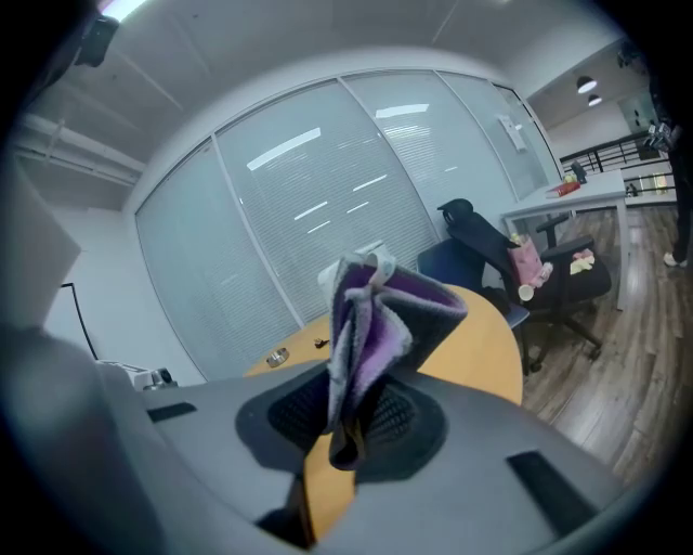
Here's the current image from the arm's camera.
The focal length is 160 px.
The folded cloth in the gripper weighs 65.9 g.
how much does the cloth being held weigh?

The cloth weighs 65.9 g.

Distance from camera to the black chair @ [476, 233] minus distance to the round wooden tabletop @ [482, 341]: what is it in cm? Round it.

around 54 centimeters

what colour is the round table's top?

light orange-brown

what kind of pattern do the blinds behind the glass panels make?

They make fine, closely spaced horizontal lines.

Could you figure out which of point [440, 359] and point [244, 306] is farther away?

point [244, 306]

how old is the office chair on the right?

can't tell from a photo

